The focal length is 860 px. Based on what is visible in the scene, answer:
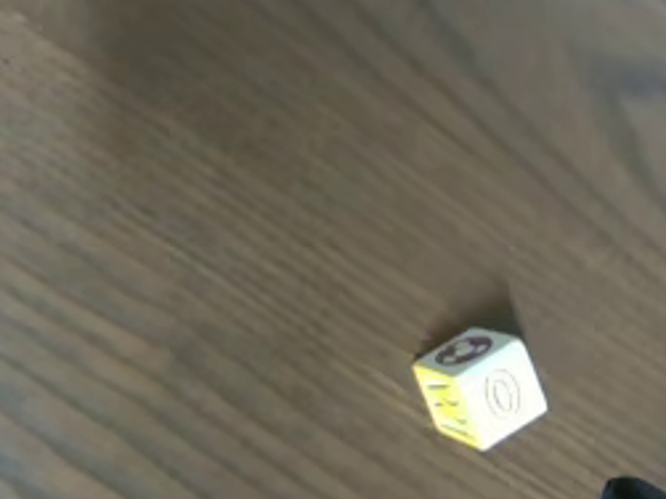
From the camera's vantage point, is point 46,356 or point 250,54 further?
point 250,54

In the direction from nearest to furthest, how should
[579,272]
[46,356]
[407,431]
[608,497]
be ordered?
[608,497] < [46,356] < [407,431] < [579,272]

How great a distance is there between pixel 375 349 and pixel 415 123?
0.09 m

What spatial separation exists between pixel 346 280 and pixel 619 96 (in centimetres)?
14.4

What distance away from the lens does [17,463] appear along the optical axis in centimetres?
27.7

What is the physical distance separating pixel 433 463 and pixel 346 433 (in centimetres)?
4.0

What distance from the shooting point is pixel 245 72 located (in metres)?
0.30

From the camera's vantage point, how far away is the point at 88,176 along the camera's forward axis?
0.923ft

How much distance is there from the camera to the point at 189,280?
30.0 centimetres

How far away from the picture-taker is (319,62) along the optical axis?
31.7 cm

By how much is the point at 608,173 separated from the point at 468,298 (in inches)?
3.27

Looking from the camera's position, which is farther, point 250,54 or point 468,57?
point 468,57

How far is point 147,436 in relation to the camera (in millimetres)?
296

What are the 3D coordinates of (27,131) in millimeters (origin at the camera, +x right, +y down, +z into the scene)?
(-101, -39, 271)

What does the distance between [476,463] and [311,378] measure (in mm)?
81

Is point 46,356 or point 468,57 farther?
point 468,57

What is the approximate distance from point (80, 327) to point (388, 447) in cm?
12.8

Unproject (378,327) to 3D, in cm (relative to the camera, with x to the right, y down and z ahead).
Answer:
(1.5, 2.9, 33.4)

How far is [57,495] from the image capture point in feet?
0.93

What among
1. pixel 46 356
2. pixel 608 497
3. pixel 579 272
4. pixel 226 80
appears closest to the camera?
pixel 608 497

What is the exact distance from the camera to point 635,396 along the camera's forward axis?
391 mm

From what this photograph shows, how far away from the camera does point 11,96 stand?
0.27m

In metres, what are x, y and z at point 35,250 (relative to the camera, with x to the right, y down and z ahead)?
(-0.099, 0.001, 0.275)
